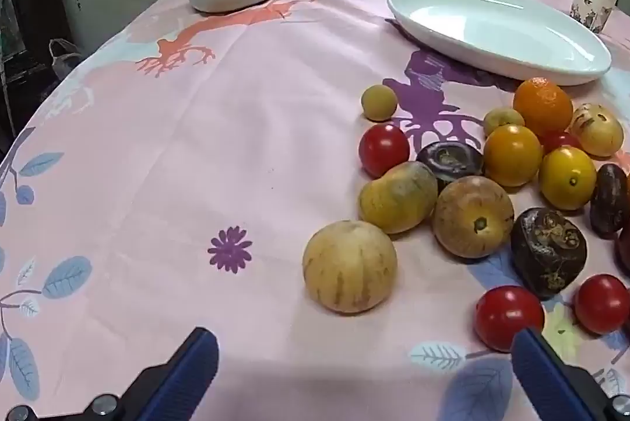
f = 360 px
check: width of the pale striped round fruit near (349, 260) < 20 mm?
No.
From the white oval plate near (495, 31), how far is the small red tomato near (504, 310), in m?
Approximately 0.352 m.
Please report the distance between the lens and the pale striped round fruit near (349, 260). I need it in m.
Depth: 0.145 m.
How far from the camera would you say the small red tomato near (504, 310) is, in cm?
Maybe 14.0 cm.
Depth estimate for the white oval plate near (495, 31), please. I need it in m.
I'd estimate 0.355 m.
